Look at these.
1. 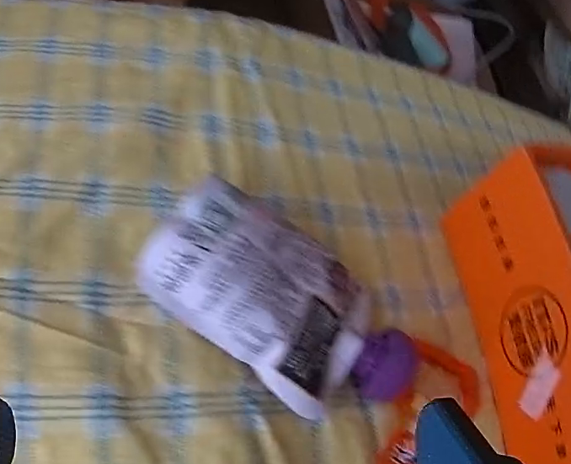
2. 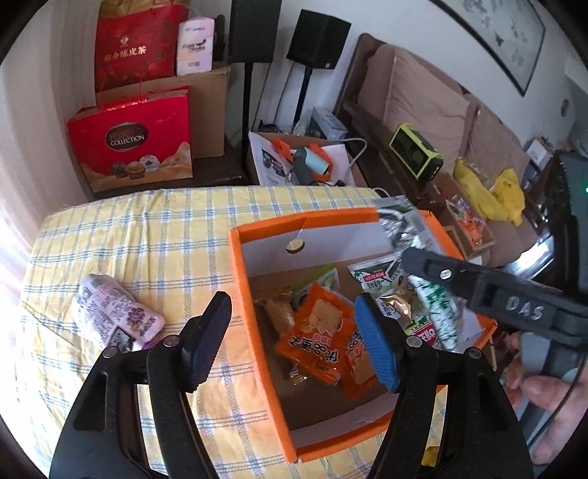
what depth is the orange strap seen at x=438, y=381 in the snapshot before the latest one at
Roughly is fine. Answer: 9 inches
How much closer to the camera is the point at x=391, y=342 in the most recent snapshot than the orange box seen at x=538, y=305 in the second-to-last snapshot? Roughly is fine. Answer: 6 inches
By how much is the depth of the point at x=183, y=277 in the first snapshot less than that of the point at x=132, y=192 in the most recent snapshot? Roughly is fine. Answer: 12 inches
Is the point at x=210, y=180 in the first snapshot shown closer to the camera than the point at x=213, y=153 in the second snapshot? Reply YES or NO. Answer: YES
